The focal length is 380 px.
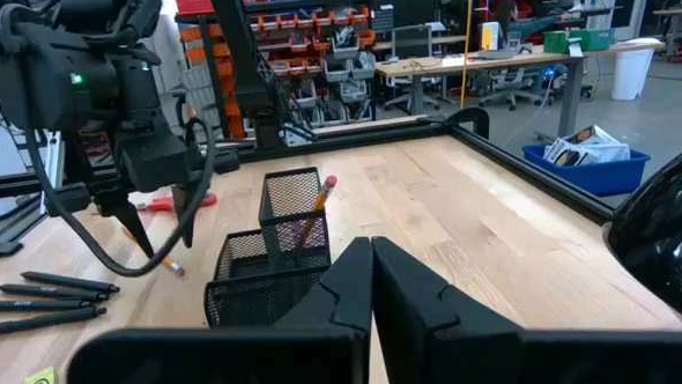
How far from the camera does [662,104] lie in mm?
3562

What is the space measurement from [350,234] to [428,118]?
1.477 ft

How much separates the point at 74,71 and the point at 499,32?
115.31 inches

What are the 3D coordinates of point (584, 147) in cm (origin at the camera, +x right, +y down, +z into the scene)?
(140.7, -25.9, 218.2)

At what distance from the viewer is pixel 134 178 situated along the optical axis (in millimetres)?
319

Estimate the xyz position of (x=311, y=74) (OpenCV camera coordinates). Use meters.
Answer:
(-0.178, -0.701, 2.220)

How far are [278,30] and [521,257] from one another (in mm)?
2107

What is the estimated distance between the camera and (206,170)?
36.4 centimetres

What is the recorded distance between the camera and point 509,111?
3814 mm

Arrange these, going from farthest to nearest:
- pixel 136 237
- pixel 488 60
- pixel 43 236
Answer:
1. pixel 488 60
2. pixel 43 236
3. pixel 136 237

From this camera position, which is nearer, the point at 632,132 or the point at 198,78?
the point at 198,78

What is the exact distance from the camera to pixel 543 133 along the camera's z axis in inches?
121.62

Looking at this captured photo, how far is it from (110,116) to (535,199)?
0.492 meters

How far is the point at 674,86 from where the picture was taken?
413.7 cm

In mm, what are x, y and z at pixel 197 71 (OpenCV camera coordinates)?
(-987, -827, 2517)

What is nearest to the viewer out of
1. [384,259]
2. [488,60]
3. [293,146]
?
[384,259]

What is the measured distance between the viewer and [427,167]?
2.061 ft

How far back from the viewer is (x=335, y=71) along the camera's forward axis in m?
2.182

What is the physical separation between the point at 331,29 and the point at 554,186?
1.897 m

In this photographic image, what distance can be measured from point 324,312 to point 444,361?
0.020m

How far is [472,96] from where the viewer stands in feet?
13.366

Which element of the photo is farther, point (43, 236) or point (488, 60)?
point (488, 60)

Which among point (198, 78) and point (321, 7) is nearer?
point (321, 7)
